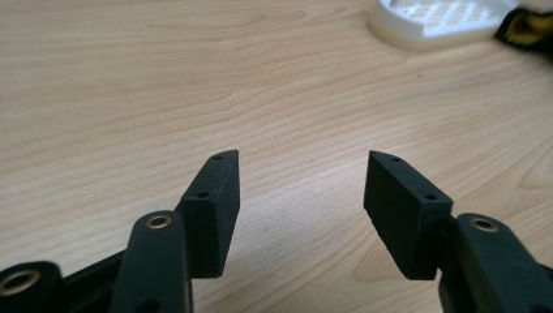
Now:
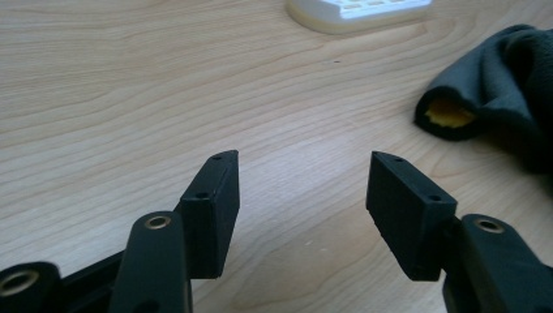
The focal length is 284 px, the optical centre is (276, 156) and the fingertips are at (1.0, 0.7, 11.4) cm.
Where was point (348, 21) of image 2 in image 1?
[429, 38]
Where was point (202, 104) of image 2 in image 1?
[307, 108]
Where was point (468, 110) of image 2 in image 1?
out of view
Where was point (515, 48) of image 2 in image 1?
out of view
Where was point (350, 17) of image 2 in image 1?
[430, 34]
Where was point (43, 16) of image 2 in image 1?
[172, 30]
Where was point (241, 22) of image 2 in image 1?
[330, 37]
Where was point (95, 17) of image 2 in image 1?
[211, 31]
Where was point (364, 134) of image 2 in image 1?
[451, 144]
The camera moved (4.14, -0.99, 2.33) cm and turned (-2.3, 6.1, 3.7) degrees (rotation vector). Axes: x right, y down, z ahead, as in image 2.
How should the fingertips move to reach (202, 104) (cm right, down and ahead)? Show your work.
Match in image 1: (307, 108)
Lens distortion: small
Corrected for the turn = (307, 108) rotated by (2.3, -6.1, -3.7) degrees = (273, 96)
Shift in x = 273 − 202 = 71 px
Pixels from centre = 273 − 276 = -3 px
Depth = (focal length × move right − pixels from centre × move ahead) / shift = (284 × 4.14 − (-3) × 2.33) / 71 = (1175.76 − (-6.99)) / 71 = 1182.75 / 71 = 16.7 cm
Right of the camera = (x − centre x) × depth / focal length = (202 − 276) × 16.7 / 284 = -4.4 cm
Down from the camera = (y − centre y) × depth / focal length = (104 − 156) × 16.7 / 284 = -3.1 cm
From the fingertips = (right, down, depth) − fingertips = (-4.4, -3.1, 16.7) − (1.0, 0.7, 11.4) = (-5.4, -3.8, 5.3) cm
If I closed now, would that point be between the fingertips? no
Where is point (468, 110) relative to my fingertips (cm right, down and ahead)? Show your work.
Match in image 1: out of view, so can't triangulate
Estimated depth ≈ 17.4 cm
Right of the camera ≈ 11.9 cm
Down from the camera ≈ -2.9 cm
From the fingertips = (right, down, depth) − fingertips = (11.9, -2.9, 17.4) − (1.0, 0.7, 11.4) = (10.9, -3.6, 6.0) cm
If I closed now, would that point be between the fingertips? no
